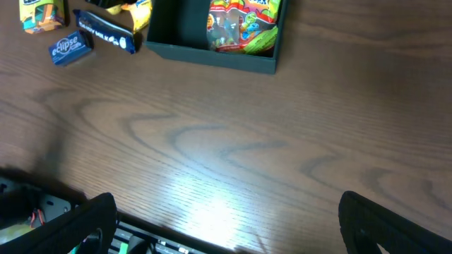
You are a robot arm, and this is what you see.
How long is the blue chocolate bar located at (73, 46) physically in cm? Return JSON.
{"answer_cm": 8}

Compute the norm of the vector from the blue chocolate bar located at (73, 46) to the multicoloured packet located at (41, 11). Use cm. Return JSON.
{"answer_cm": 9}

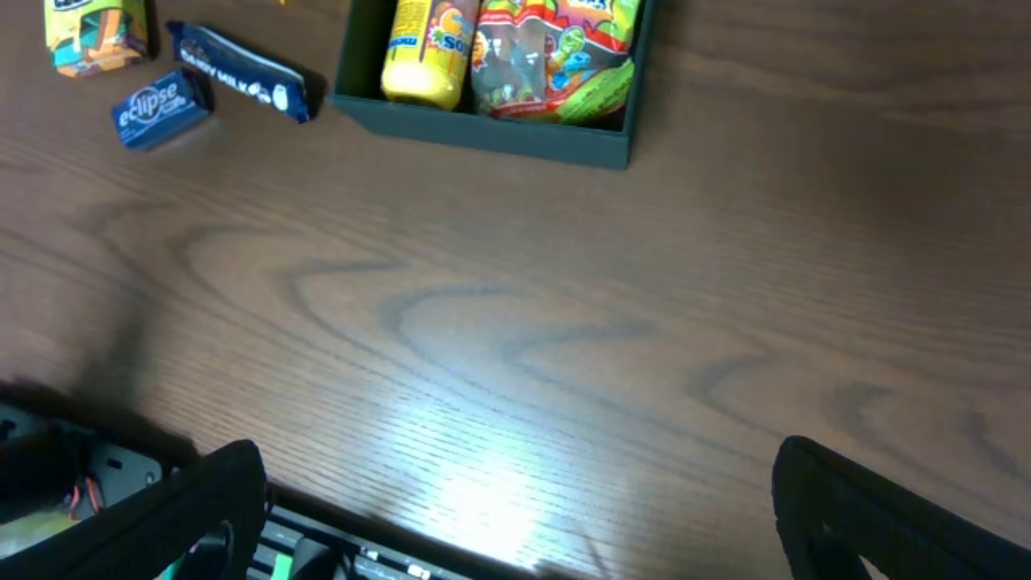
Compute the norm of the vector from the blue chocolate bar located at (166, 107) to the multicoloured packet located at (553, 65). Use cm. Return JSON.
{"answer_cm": 32}

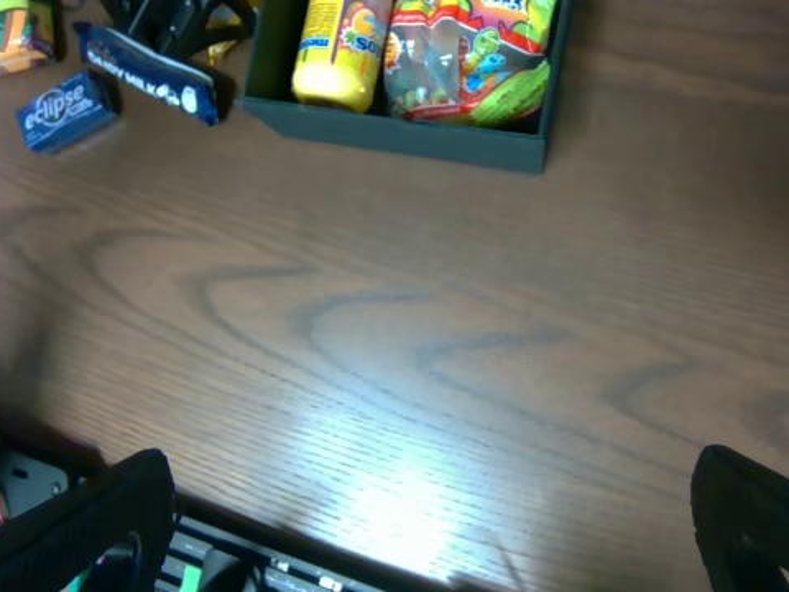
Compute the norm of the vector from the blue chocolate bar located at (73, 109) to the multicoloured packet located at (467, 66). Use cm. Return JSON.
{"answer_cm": 32}

